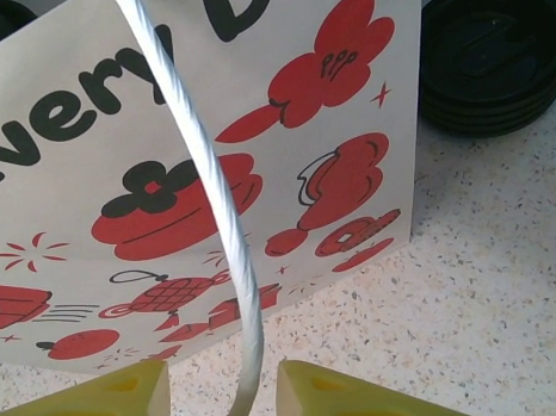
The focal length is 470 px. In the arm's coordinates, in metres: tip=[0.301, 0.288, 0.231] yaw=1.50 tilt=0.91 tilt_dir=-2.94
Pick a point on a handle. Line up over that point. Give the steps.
Handle: at (224, 217)
Going straight down, the gripper lands at: (222, 383)
Offset right in the image ≈ 0.009 m
Offset up in the image ≈ 0.026 m
Image right, in the arm's axes = (cos(yaw), sin(yaw)) = (cos(1.50), sin(1.50)) = (0.071, 0.997)
Image up, in the arm's axes = (-sin(yaw), cos(yaw)) = (-0.997, 0.071)
Move = offset right × image right + offset up × image up = 0.009 × (0.071, 0.997) + 0.026 × (-0.997, 0.071) = (-0.025, 0.011) m
Goal = tip + move = (0.301, 0.288) + (-0.025, 0.011) = (0.276, 0.299) m
Length of the move = √((-0.025)² + 0.011²) = 0.027 m
Lined up already (within 0.02 m)? 0.027 ≥ 0.02, so no
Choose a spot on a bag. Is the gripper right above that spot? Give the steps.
Bag: at (333, 157)
Going straight down, the gripper lands at: (222, 383)
Offset right in the image ≈ 0.023 m
Offset up in the image ≈ 0.079 m
Image right, in the arm's axes = (cos(yaw), sin(yaw)) = (cos(1.50), sin(1.50)) = (0.071, 0.997)
Image up, in the arm's axes = (-sin(yaw), cos(yaw)) = (-0.997, 0.071)
Move = offset right × image right + offset up × image up = 0.023 × (0.071, 0.997) + 0.079 × (-0.997, 0.071) = (-0.077, 0.029) m
Goal = tip + move = (0.301, 0.288) + (-0.077, 0.029) = (0.224, 0.317) m
Length of the move = √((-0.077)² + 0.029²) = 0.082 m
Lined up (within 0.02 m)? 0.082 ≥ 0.02, so no
